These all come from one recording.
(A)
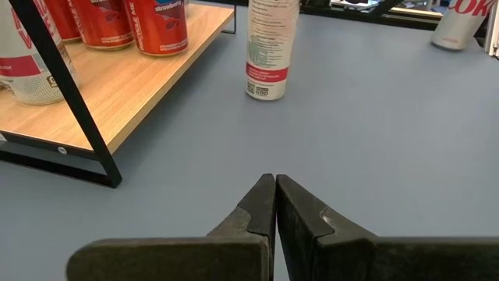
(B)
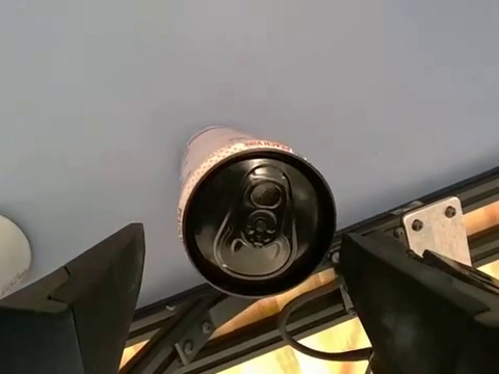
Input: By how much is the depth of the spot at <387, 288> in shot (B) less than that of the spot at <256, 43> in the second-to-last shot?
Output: 0.209 m
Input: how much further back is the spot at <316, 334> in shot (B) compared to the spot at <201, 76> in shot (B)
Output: 0.040 m
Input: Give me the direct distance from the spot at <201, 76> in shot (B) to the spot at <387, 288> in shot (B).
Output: 0.200 m
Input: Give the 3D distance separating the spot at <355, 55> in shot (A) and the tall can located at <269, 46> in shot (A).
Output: 0.264 m
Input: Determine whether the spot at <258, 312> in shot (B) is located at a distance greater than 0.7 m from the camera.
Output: no
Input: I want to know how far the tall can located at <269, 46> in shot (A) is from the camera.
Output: 0.290 m
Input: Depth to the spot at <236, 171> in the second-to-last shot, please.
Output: 0.252 m
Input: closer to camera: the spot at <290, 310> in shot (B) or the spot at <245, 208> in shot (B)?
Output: the spot at <245, 208> in shot (B)
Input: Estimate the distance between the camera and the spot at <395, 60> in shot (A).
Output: 0.477 m
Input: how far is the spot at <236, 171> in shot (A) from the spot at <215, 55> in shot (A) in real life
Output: 0.267 m
